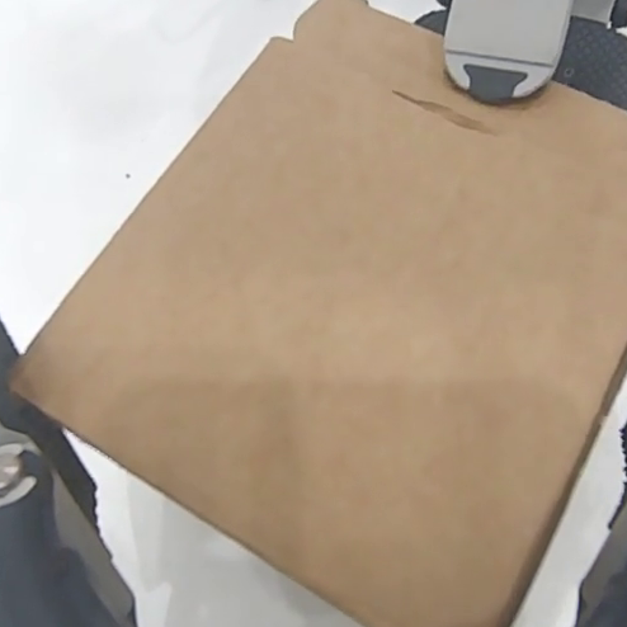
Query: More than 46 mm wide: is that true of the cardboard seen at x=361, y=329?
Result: yes
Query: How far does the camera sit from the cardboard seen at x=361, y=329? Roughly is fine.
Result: about 96 mm
